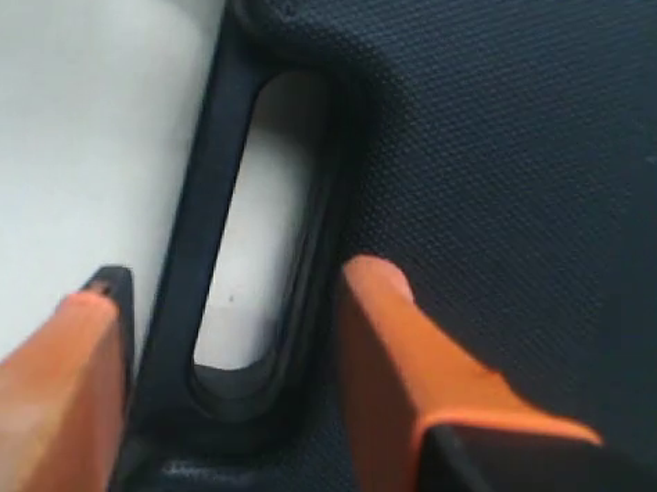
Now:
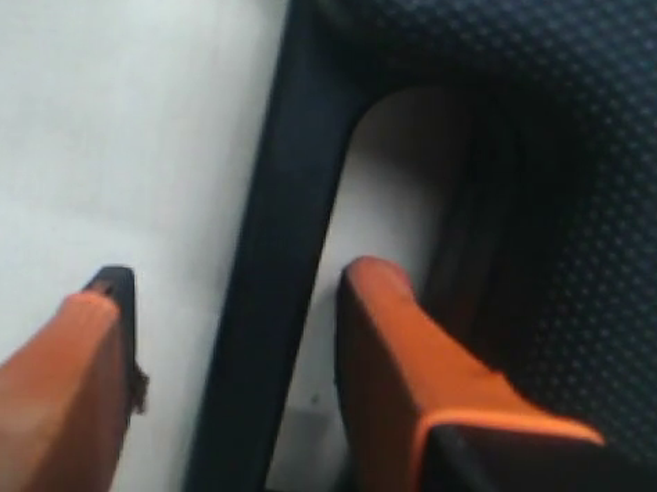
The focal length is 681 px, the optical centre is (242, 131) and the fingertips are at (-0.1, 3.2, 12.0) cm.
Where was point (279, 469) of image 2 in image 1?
[205, 347]
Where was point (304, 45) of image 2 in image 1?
[228, 47]
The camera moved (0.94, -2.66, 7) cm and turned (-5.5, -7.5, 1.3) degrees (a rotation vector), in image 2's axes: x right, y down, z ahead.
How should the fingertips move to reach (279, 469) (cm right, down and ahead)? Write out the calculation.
Match in image 1: (205, 347)
Lens distortion: small
With the camera's turn undone = (205, 347) rotated by (5.5, 7.5, -1.3) degrees = (298, 277)
Parallax in y = 277 - 469 = -192 px
Pixels from centre = 277 - 131 = 146 px
Depth = (focal length * move down - pixels from centre * move ahead) / parallax = (681 * (-2.66) - 146 * 7) / (-192) = (-1811.46 - 1022) / (-192) = -2833.46 / (-192) = 14.8 cm
Right of the camera = (x - centre x) * depth / focal length = (279 - 242) * 14.8 / 681 = 0.8 cm
Down from the camera = (y - centre y) * depth / focal length = (469 - 131) * 14.8 / 681 = 7.3 cm
Offset = (right, down, depth) - fingertips = (0.8, 7.3, 14.8) - (-0.1, 3.2, 12.0) = (0.9, 4.1, 2.8) cm
Would the fingertips close on that exact spot? no
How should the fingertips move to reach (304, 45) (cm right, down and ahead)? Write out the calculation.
Match in image 1: (228, 47)
Lens distortion: small
With the camera's turn undone = (228, 47) rotated by (5.5, 7.5, -1.3) degrees = (315, -22)
Parallax in y = -22 - 45 = -67 px
Pixels from centre = -22 - 131 = -153 px
Depth = (focal length * move down - pixels from centre * move ahead) / parallax = (681 * (-2.66) - (-153) * 7) / (-67) = (-1811.46 - (-1071)) / (-67) = -740.46 / (-67) = 11.1 cm
Right of the camera = (x - centre x) * depth / focal length = (304 - 242) * 11.1 / 681 = 1.0 cm
Down from the camera = (y - centre y) * depth / focal length = (45 - 131) * 11.1 / 681 = -1.4 cm
Offset = (right, down, depth) - fingertips = (1.0, -1.4, 11.1) - (-0.1, 3.2, 12.0) = (1.1, -4.6, -0.9) cm
Would the fingertips close on that exact spot? no
